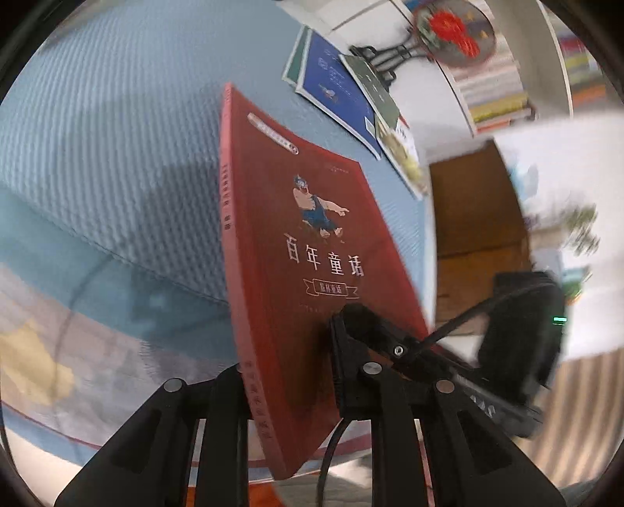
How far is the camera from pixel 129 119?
0.317 ft

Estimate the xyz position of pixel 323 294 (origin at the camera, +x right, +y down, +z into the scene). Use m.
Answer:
(0.008, 0.020, 0.136)

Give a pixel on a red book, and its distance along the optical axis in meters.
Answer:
[312, 242], 0.147 meters

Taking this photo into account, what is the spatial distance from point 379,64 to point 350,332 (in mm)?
625

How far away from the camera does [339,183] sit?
20.0 cm

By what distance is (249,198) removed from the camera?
0.391 feet

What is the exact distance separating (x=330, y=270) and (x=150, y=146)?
5.42 inches

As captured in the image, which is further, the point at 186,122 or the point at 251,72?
the point at 251,72

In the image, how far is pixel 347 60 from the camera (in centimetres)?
29.6

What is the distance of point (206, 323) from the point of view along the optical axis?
0.126 metres

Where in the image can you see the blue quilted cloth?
(116, 136)

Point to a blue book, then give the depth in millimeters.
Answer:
[339, 93], 261 millimeters

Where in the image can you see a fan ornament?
(452, 27)

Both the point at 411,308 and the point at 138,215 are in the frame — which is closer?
the point at 138,215

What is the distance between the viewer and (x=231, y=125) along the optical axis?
0.111m

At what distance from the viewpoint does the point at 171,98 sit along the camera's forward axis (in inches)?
4.60

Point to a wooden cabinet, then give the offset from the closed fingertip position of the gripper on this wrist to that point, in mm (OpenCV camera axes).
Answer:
(475, 218), offset (433, -143, 379)

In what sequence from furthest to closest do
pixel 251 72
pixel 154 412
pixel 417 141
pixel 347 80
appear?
pixel 417 141 > pixel 347 80 > pixel 251 72 > pixel 154 412

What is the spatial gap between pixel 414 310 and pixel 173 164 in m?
0.203

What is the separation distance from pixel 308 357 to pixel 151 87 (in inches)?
7.82

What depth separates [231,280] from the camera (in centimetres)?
8.4

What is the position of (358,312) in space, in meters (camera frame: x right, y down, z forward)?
(0.027, 0.029, 0.127)
